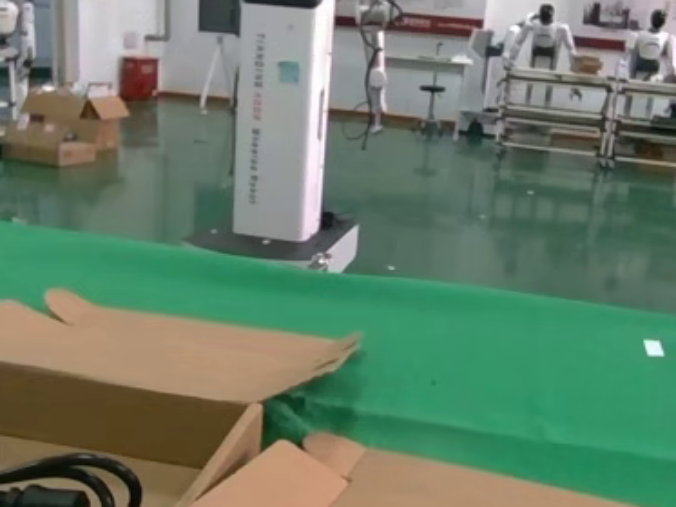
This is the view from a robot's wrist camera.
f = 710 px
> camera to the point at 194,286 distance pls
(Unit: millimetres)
788 mm
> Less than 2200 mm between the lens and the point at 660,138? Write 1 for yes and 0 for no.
0
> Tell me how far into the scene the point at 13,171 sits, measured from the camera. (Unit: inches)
179.3 in
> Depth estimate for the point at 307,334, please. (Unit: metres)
0.678 m
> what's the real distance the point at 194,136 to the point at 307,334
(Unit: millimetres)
5392 mm
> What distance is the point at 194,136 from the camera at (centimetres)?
585.3 cm
